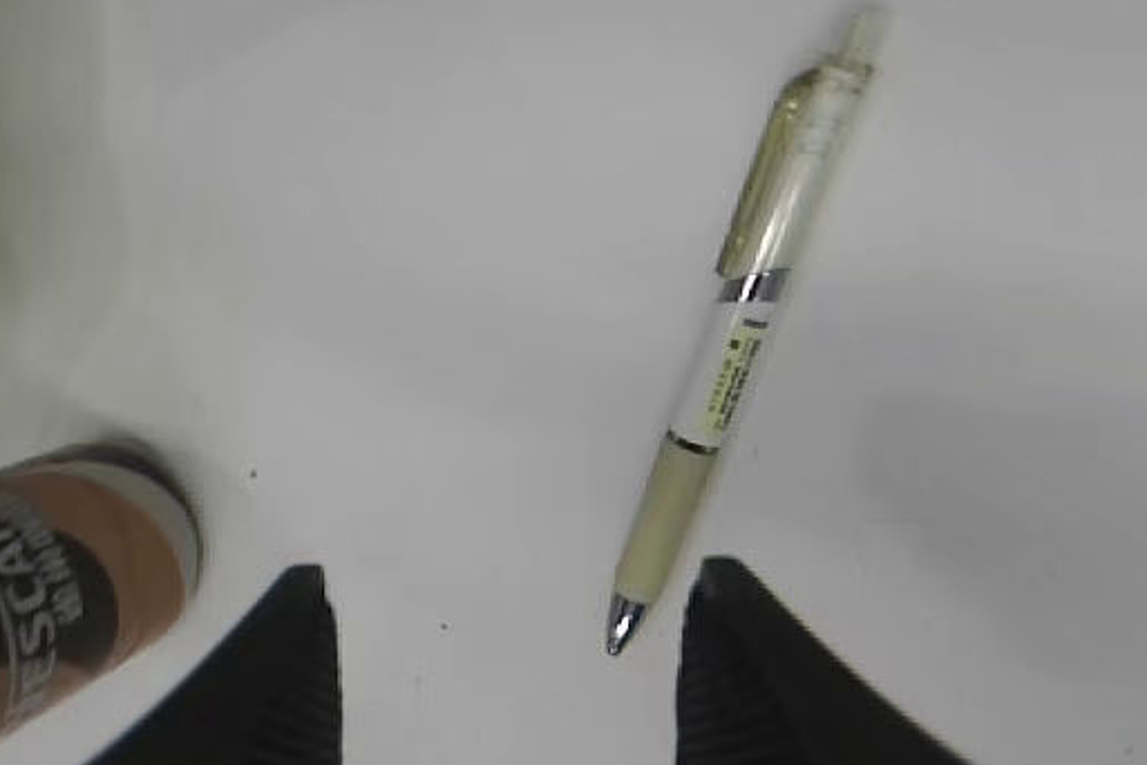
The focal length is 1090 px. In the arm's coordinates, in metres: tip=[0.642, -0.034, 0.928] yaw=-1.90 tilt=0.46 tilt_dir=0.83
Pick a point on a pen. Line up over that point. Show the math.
Pen: pixel (741, 325)
Where the gripper would land: (728, 355)
Offset right in the picture ~ 0.002 m
Offset up in the picture ~ 0.006 m
Picture right, in the arm's axes = (cos(yaw), sin(yaw)) = (cos(-1.90), sin(-1.90)) = (-0.323, -0.946)
Picture up, in the arm's axes = (-sin(yaw), cos(yaw)) = (0.946, -0.323)
Move = offset right * picture right + offset up * picture up = 0.002 * (-0.323, -0.946) + 0.006 * (0.946, -0.323) = (0.005, -0.004) m
Goal = tip + move = (0.642, -0.034) + (0.005, -0.004) = (0.647, -0.038) m
Distance to move = sqrt(0.005**2 + (-0.004)**2) = 0.006 m
Lined up before the move (within 0.02 m)? 0.006 < 0.02, so yes
